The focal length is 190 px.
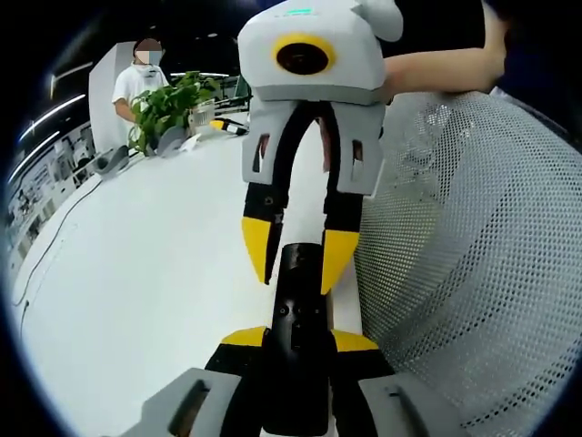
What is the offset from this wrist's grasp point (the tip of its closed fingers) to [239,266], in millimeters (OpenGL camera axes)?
(-54, 23, -42)

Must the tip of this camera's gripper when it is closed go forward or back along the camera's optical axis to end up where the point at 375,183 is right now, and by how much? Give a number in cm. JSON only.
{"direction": "back", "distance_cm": 1.8}

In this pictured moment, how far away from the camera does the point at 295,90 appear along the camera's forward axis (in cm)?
8.8

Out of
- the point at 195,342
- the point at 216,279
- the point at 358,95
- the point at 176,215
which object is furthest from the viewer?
the point at 176,215

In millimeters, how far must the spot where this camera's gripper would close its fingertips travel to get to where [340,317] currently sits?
35

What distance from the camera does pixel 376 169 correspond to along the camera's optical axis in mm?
104

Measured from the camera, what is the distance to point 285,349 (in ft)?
0.315

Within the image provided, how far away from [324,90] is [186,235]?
0.651ft

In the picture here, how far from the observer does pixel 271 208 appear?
4.67 inches

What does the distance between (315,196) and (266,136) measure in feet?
0.505

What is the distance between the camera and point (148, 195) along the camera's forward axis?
27.0 cm

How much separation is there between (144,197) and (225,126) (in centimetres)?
36.2

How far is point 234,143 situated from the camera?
0.483 metres

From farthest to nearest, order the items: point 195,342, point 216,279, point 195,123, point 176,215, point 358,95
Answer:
point 195,123, point 176,215, point 216,279, point 195,342, point 358,95

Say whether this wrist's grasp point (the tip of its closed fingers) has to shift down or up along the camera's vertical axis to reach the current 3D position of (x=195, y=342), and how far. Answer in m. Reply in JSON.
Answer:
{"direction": "down", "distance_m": 0.028}

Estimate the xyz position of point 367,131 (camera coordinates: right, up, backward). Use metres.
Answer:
(0.039, 0.062, -0.098)

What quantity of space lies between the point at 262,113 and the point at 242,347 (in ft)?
0.447

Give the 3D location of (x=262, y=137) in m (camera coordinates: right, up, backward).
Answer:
(-0.026, 0.065, -0.114)

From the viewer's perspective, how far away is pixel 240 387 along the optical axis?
4.9cm

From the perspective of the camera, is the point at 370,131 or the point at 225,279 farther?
the point at 225,279

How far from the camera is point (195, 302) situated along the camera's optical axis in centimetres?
13.4

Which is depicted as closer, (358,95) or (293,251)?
(358,95)

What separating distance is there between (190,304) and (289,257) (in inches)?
3.68

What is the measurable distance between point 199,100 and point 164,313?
2.365ft

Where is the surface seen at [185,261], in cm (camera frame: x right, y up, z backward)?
(-11.5, -2.6, -16.6)

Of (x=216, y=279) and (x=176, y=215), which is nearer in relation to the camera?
(x=216, y=279)

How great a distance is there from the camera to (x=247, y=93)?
1356mm
